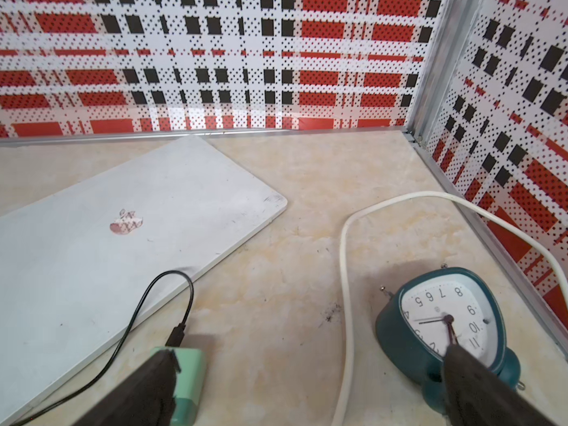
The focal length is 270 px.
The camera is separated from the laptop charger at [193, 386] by 20.1 centimetres.
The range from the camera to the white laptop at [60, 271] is 27.6 centimetres.
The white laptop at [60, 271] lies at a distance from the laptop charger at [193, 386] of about 17.7 centimetres.
